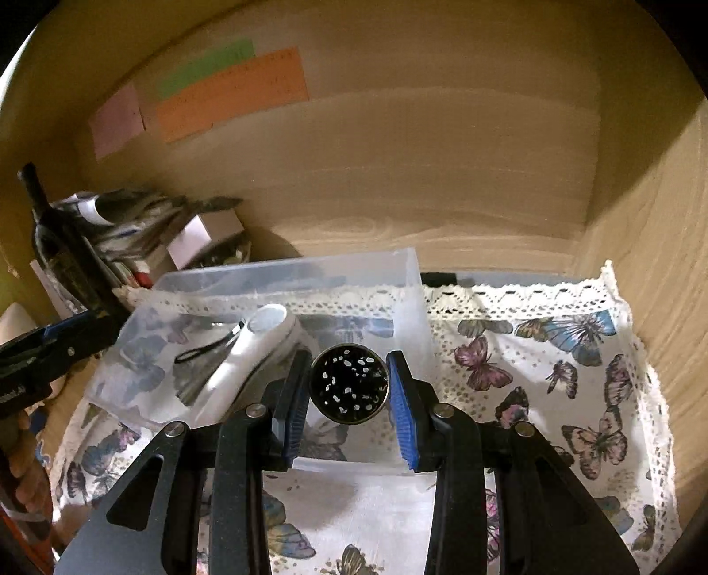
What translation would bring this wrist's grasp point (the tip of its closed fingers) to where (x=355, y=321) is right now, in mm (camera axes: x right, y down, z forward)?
(6, -10, 129)

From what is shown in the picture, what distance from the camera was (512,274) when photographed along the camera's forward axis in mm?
252

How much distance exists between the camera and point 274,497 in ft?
0.463

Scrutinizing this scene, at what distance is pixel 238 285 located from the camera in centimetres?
25.4

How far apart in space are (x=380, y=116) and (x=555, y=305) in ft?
0.818

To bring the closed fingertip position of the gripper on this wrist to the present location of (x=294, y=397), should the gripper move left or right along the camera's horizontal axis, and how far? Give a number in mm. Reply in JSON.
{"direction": "left", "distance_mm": 18}

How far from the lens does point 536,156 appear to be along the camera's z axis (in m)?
0.204

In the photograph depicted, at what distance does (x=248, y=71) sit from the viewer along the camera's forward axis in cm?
19.8

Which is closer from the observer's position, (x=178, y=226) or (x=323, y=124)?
(x=323, y=124)

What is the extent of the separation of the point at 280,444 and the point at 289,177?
0.275 meters

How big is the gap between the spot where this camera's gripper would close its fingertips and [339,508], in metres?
0.100

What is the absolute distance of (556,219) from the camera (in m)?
0.239

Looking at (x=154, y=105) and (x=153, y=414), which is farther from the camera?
(x=154, y=105)

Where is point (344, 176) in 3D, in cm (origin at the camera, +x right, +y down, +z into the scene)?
(-0.3, -12.2, 26.9)

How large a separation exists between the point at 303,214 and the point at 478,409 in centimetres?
26.7

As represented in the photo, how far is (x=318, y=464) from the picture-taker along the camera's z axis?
0.105 meters

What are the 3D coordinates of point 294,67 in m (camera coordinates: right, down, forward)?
(-0.051, -0.220, 0.194)

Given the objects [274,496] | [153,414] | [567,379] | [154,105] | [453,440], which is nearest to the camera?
[453,440]

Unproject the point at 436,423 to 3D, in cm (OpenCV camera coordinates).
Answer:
(2.7, 3.9, 7.3)

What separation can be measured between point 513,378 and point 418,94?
26.1 centimetres

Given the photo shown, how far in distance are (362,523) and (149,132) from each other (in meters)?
0.466

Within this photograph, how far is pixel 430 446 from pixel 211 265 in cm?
29.8

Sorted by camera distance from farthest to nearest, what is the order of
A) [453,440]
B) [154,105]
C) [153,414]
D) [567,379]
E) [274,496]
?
[154,105]
[153,414]
[567,379]
[274,496]
[453,440]

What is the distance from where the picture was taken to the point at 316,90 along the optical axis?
0.210m

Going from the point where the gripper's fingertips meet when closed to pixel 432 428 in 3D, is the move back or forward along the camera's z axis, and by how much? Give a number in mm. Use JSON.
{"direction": "back", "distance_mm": 57}

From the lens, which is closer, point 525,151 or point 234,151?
point 525,151

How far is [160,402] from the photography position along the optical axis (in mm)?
203
